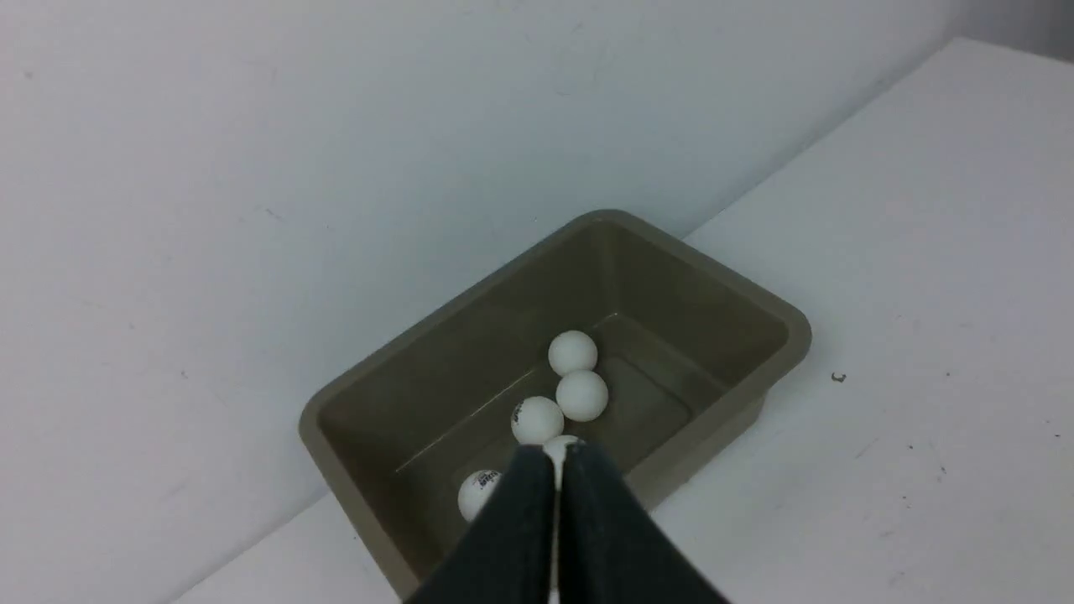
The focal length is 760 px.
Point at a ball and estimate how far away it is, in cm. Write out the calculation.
Location: (572, 351)
Edges: (549, 357), (595, 346)
Span in the image = √((595 - 549)² + (357 - 346)²) = 47 px
True span ≈ 3.7 cm
Depth = focal length · true span / span in the image = 760 · 3.7 / 47 = 59.8 cm
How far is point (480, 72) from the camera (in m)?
0.50
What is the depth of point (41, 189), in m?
0.38
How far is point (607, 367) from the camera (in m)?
0.61
